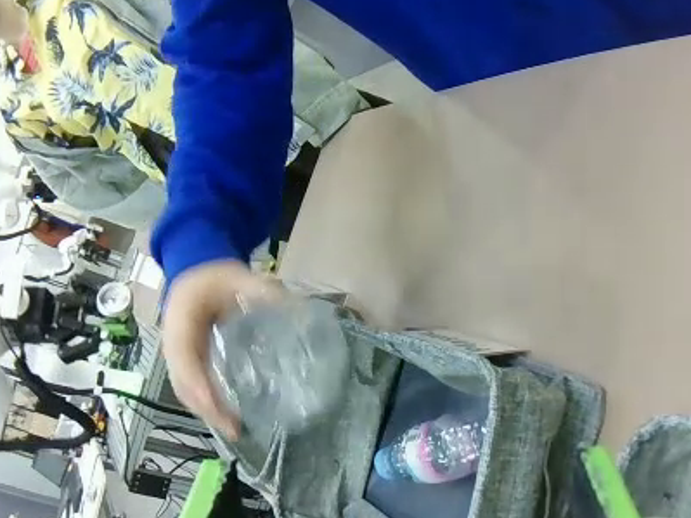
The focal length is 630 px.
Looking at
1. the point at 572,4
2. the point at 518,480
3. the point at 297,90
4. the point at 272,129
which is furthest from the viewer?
the point at 297,90

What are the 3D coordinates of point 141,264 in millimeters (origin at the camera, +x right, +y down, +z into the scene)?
(-749, 14, 2209)

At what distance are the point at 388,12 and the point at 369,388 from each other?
41.7 centimetres

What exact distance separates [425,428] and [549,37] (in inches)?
16.73

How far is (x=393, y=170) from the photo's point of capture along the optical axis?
82.3 centimetres

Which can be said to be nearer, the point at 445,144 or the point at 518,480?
the point at 518,480

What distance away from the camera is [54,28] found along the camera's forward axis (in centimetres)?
99.2

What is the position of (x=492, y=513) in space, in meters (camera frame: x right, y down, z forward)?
(0.094, 0.166, 0.376)

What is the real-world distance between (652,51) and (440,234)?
30.1 cm

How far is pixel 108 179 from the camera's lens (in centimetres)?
122.3

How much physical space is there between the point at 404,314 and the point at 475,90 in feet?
0.922

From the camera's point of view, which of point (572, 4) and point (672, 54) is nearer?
point (672, 54)

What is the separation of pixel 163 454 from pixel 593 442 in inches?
94.50

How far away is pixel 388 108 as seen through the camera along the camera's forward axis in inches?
35.53

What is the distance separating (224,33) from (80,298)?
1.467ft

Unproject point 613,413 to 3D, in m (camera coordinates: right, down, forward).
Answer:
(0.194, 0.111, 0.415)

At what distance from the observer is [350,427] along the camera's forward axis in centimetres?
65.3

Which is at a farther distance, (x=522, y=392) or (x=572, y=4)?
(x=572, y=4)

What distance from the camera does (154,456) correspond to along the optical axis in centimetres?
246.3

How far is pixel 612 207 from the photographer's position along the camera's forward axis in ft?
1.579

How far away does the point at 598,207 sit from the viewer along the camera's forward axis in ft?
1.625

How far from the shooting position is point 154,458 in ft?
8.078

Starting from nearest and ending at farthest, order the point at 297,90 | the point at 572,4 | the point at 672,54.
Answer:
the point at 672,54
the point at 572,4
the point at 297,90
